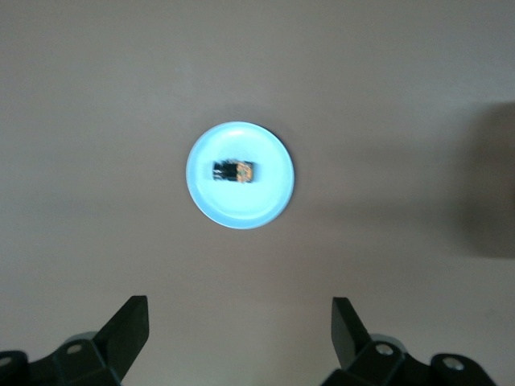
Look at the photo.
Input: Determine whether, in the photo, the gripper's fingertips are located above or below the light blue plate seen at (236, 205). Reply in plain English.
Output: In the photo, the gripper's fingertips are below the light blue plate seen at (236, 205).
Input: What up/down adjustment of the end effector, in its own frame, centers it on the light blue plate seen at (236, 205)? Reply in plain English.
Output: About 1.1 centimetres up.
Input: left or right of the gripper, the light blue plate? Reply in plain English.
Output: Left, judging by the image.
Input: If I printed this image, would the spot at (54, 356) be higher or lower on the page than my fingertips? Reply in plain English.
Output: The spot at (54, 356) is lower in the image.
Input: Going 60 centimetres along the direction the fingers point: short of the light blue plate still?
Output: No.
